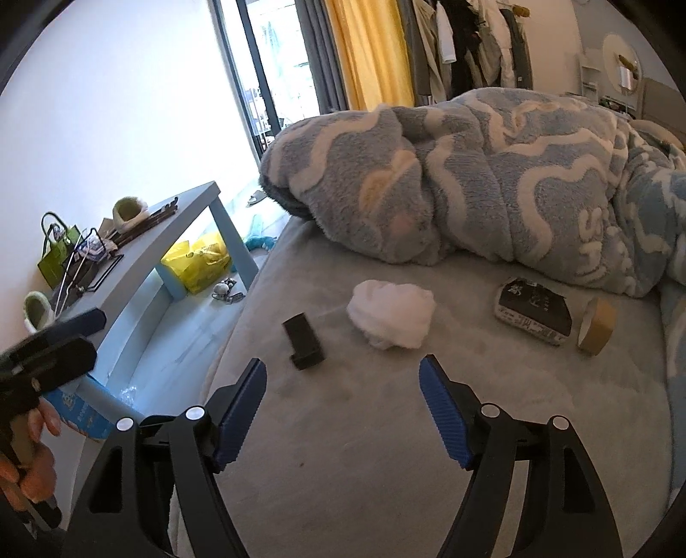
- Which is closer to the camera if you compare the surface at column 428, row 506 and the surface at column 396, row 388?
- the surface at column 428, row 506
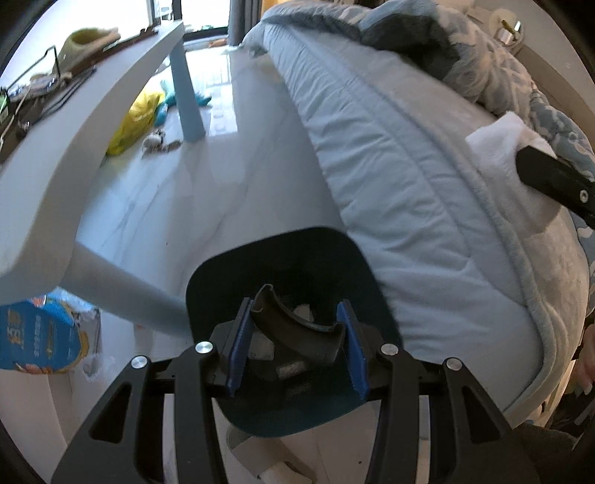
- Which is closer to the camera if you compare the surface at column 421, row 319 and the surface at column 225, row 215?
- the surface at column 421, row 319
